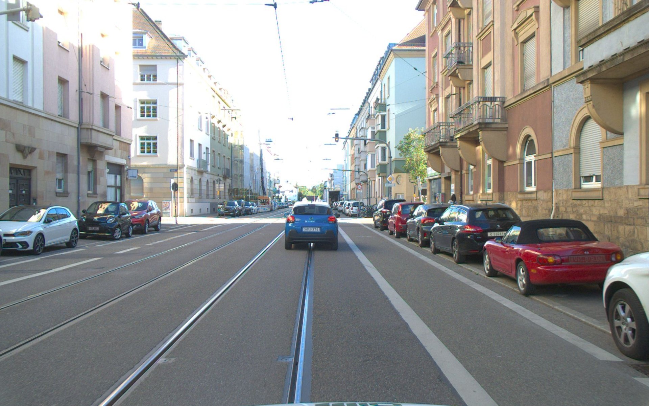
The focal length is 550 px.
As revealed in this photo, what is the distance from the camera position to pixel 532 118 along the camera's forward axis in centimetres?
1916

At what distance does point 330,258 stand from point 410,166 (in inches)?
1370

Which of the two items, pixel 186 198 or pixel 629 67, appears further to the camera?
pixel 186 198

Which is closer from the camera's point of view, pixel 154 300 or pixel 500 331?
pixel 500 331

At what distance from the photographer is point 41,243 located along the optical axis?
56.1 ft

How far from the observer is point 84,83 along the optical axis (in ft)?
93.8

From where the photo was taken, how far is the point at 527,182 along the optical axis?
19768 mm

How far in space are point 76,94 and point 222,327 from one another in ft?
83.0

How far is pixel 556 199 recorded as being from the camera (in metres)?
17.3

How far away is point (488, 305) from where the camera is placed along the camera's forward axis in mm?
8502

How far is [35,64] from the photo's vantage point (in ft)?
79.4

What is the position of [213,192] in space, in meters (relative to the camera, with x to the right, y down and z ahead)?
(-14.00, -0.88, 65.52)

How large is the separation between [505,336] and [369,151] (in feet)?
208

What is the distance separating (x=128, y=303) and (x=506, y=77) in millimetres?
17726

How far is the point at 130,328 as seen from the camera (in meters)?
6.63

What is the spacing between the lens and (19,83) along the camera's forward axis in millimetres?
23315

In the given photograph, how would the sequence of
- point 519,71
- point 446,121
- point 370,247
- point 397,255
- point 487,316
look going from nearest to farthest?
1. point 487,316
2. point 397,255
3. point 370,247
4. point 519,71
5. point 446,121

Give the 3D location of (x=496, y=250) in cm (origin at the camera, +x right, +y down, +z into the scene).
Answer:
(342, 99, 1118)

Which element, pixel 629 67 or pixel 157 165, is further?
pixel 157 165

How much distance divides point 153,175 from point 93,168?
20985 mm

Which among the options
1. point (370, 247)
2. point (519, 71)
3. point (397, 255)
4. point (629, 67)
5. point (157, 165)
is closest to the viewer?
point (629, 67)

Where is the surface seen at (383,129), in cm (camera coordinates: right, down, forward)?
(573, -718, 5856)

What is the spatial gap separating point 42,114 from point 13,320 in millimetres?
20260
